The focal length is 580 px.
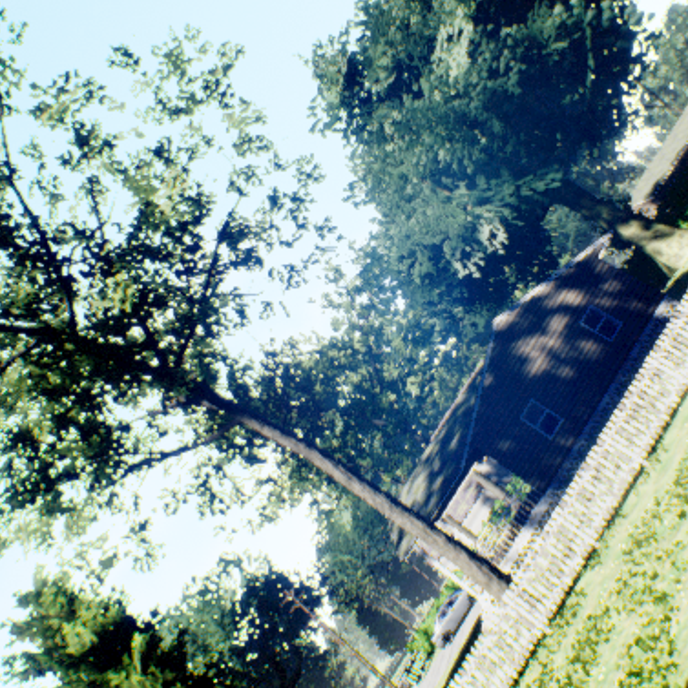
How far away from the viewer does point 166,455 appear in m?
19.4

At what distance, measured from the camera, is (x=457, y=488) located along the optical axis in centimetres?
3366

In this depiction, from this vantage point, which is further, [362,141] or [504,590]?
[362,141]

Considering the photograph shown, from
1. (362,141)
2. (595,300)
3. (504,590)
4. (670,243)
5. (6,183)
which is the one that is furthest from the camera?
(362,141)

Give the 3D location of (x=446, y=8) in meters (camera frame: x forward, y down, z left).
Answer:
(27.56, -17.12, -5.22)

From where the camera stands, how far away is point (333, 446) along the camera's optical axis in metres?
50.2

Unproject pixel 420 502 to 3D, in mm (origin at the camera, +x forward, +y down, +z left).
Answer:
(27424, 7053, -3631)

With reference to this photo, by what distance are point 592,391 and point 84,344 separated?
19646mm

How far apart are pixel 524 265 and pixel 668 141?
38.0 metres

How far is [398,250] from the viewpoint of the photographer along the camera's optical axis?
106 ft

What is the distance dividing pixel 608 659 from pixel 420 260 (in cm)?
2498

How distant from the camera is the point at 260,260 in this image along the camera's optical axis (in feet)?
67.8

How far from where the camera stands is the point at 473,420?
25508mm

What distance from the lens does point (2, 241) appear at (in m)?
16.3

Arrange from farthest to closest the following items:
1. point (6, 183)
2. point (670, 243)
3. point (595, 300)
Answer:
point (670, 243)
point (595, 300)
point (6, 183)

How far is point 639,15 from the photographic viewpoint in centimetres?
2501

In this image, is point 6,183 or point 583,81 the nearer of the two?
point 6,183

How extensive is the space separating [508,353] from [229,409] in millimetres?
13089

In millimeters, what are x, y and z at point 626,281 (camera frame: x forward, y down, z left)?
(25065, -2851, -12769)

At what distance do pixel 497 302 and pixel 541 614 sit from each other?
25.3m

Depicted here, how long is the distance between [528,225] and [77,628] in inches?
1143

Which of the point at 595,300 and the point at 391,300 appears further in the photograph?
the point at 391,300

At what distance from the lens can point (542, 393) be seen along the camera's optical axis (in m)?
25.4
